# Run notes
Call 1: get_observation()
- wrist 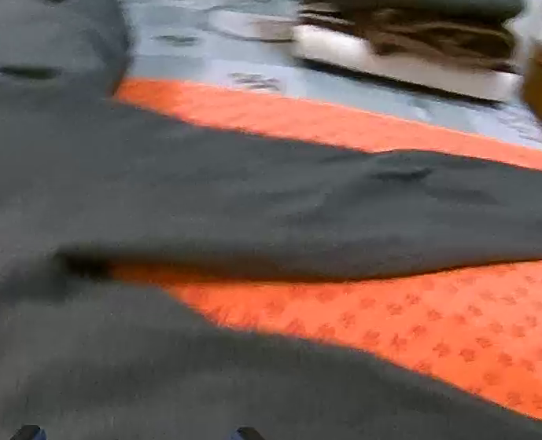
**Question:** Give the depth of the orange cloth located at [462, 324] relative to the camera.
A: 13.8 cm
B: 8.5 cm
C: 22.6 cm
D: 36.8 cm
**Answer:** D

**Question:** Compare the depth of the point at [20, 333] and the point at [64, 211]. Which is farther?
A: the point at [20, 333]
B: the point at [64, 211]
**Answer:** B

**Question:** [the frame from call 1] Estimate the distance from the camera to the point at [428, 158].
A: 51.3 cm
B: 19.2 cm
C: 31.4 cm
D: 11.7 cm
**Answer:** A

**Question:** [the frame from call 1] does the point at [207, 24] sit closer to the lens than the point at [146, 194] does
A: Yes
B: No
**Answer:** B

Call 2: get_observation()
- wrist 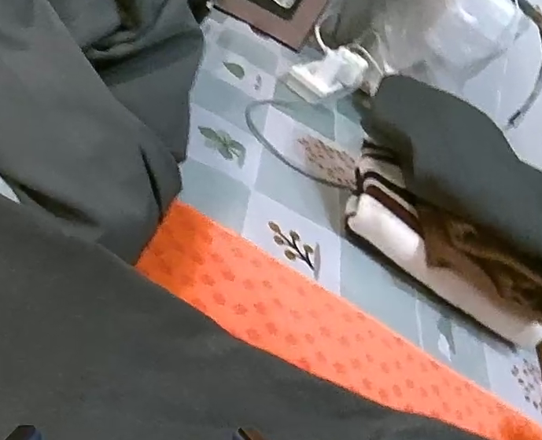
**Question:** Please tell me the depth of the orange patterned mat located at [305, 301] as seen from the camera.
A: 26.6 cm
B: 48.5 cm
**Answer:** B

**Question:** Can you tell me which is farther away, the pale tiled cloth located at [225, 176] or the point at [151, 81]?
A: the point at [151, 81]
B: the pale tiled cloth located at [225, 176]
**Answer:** B

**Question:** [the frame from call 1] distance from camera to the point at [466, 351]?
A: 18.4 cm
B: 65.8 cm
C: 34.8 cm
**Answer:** C

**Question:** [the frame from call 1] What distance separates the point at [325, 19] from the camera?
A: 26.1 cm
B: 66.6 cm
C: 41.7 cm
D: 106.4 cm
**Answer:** B

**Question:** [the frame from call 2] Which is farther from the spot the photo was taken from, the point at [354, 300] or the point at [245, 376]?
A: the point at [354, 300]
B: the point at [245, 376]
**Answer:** A

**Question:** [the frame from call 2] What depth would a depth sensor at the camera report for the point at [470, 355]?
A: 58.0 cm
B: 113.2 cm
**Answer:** A

